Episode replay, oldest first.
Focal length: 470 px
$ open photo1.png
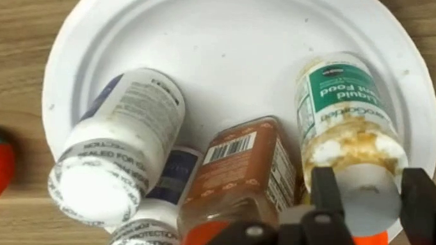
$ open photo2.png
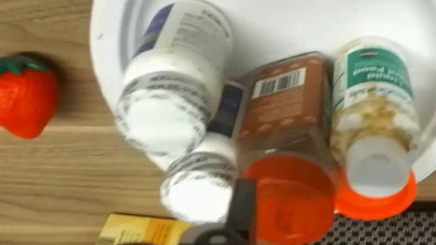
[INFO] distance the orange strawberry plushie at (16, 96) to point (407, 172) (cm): 21.8
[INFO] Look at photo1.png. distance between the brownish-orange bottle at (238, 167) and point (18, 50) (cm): 14.8
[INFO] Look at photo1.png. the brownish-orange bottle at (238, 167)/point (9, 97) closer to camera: brownish-orange bottle at (238, 167)
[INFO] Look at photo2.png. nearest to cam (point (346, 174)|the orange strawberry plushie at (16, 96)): point (346, 174)
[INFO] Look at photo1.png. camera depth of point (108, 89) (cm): 25.2
